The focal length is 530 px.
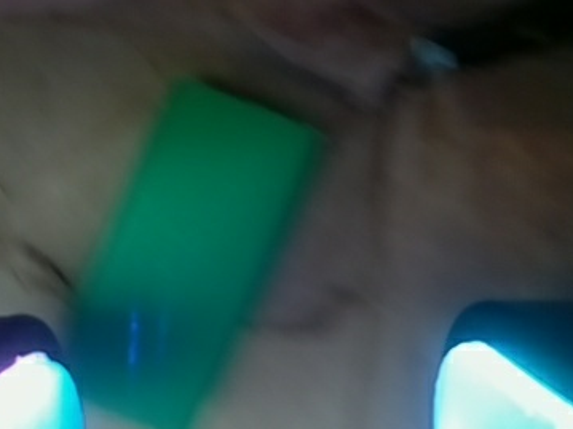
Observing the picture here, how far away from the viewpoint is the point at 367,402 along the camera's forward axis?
0.12 metres

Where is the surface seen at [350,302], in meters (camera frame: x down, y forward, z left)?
(0.019, 0.115, -0.013)

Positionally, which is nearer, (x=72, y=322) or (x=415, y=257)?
(x=72, y=322)

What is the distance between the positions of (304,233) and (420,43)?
5.1cm

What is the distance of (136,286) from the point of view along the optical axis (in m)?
0.10

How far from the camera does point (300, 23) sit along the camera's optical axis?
115 millimetres

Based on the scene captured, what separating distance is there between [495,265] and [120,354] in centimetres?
8.0

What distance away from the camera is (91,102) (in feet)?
0.36

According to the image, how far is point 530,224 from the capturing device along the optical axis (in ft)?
0.40

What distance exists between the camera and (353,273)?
115mm

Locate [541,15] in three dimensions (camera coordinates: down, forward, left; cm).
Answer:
(-4.7, 12.3, -6.0)

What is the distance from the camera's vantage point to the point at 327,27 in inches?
4.57

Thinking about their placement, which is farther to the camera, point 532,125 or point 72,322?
point 532,125

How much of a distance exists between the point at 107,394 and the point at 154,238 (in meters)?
0.03

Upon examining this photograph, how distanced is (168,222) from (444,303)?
0.201 ft

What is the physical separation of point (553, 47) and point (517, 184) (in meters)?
0.03

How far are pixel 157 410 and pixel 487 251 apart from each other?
2.99 inches

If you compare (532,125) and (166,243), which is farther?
(532,125)

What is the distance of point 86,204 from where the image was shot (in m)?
0.11

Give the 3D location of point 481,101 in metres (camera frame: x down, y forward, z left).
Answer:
(-0.025, 0.120, -0.044)

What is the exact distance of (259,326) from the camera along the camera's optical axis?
113 mm
